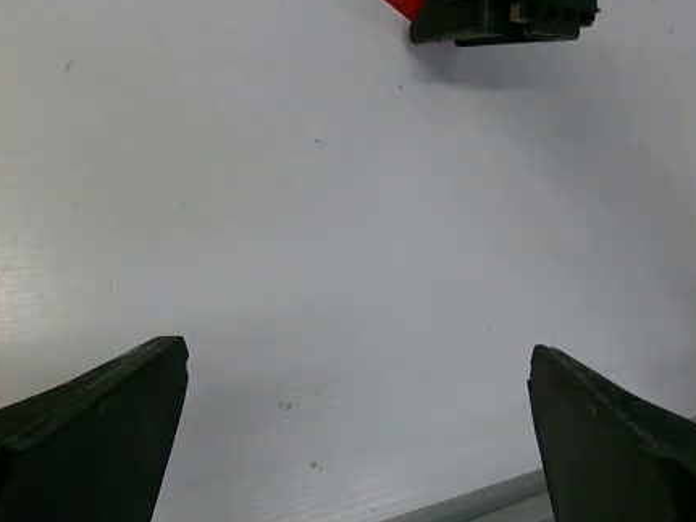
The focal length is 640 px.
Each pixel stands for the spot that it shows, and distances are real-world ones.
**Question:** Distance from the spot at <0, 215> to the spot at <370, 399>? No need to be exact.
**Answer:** About 23cm.

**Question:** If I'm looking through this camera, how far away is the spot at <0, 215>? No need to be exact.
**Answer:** About 31cm.

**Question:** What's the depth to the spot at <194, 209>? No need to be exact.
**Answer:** About 35cm.

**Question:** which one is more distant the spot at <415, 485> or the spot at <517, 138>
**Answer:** The spot at <517, 138>.

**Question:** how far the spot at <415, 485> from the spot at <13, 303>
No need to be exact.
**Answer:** About 26cm.

